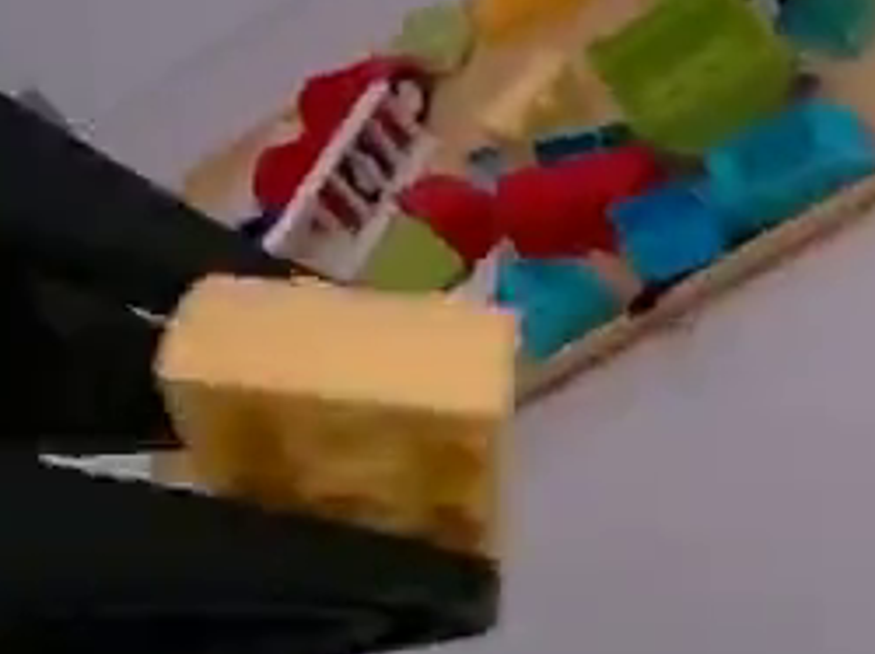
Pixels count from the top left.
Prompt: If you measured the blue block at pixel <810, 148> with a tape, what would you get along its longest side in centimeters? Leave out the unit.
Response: 6.2

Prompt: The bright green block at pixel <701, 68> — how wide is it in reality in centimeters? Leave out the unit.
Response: 6.2

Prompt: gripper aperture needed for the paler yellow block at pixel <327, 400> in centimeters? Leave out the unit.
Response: 3.3

